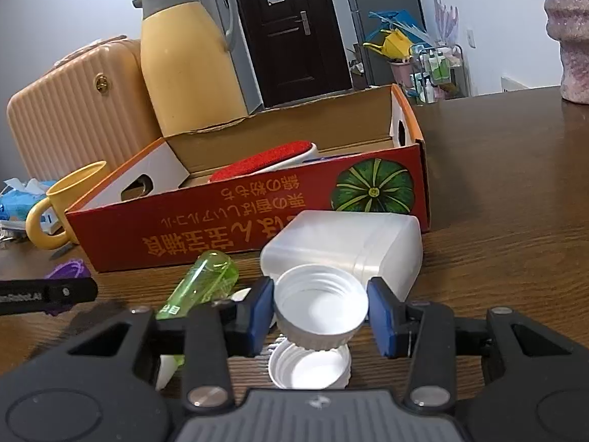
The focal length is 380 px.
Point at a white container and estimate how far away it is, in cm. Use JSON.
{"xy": [369, 246], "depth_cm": 20.6}
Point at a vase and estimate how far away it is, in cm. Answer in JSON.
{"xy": [586, 11], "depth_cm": 36.6}
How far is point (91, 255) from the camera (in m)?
0.323
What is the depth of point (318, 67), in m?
4.447
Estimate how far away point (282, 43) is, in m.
4.356
